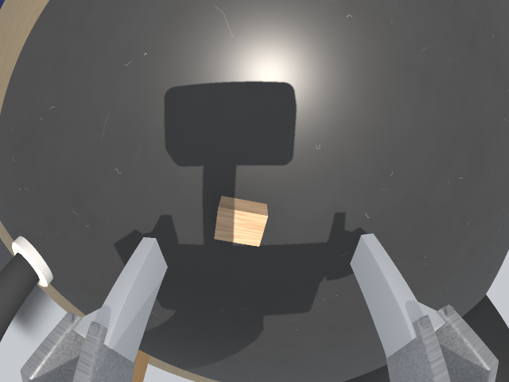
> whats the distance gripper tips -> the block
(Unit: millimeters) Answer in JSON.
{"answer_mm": 25}
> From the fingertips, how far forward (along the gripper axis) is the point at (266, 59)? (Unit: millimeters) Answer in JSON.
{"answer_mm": 40}
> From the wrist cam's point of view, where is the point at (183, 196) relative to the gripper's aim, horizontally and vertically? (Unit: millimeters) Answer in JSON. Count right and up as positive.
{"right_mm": -47, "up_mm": 14}
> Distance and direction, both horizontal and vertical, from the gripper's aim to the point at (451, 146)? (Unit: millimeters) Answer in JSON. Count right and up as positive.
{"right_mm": 154, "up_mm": 56}
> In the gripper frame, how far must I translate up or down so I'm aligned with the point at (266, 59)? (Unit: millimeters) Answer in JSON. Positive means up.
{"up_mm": 91}
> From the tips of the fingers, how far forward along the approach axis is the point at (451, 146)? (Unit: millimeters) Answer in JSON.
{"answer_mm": 39}
